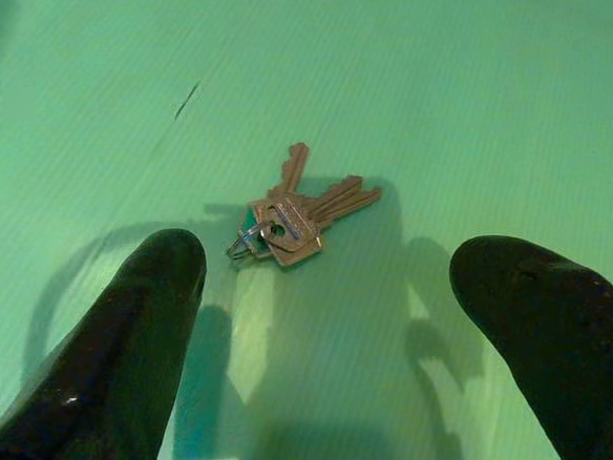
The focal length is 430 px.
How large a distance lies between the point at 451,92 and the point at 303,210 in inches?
3.55

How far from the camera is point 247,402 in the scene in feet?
0.415

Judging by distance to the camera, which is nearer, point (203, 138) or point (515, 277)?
point (515, 277)

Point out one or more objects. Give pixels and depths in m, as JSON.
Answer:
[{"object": "keys", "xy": [296, 211], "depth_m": 0.145}]

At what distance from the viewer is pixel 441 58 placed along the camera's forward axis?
0.621ft

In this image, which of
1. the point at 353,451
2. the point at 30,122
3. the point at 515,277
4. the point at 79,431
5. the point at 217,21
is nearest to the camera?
the point at 79,431

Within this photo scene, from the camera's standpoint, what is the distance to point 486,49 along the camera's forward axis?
196mm

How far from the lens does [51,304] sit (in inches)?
5.06

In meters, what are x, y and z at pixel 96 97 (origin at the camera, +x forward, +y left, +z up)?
(0.156, 0.078, 0.049)

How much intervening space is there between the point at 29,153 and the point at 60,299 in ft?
0.176

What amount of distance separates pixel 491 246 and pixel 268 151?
0.092 meters

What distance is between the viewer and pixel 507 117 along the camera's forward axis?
183 millimetres

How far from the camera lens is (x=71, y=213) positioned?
0.139 metres

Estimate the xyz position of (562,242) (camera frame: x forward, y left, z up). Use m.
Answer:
(0.166, -0.101, -0.005)

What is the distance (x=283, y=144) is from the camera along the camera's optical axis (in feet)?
0.523

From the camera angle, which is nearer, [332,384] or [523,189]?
[332,384]

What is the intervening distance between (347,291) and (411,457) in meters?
0.054

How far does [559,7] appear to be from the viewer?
0.217 m
